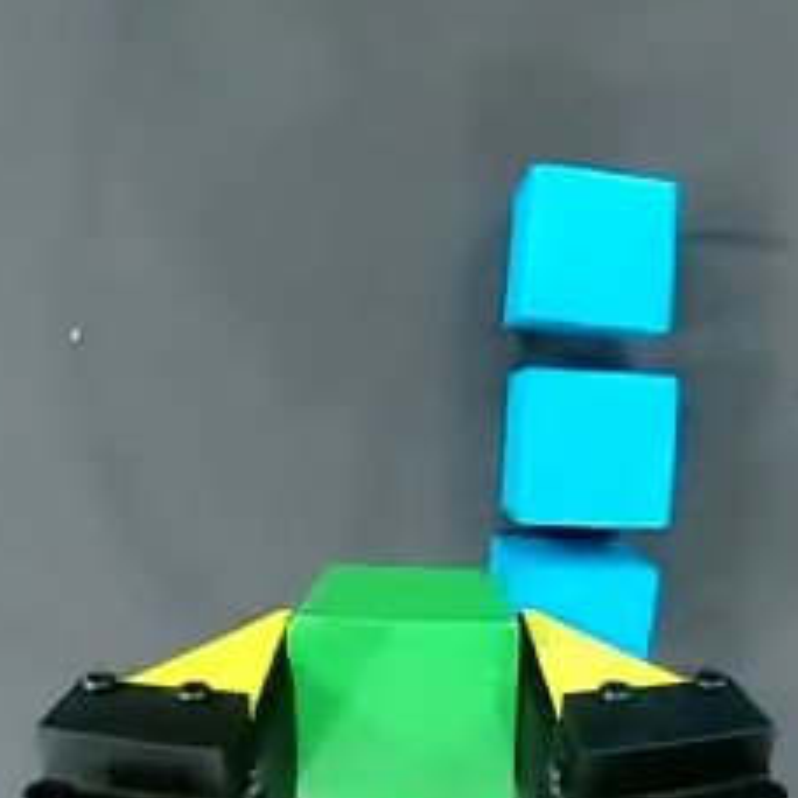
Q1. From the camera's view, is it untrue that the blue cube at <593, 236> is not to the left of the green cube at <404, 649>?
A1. no

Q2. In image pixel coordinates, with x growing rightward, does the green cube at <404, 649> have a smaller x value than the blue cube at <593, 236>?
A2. yes

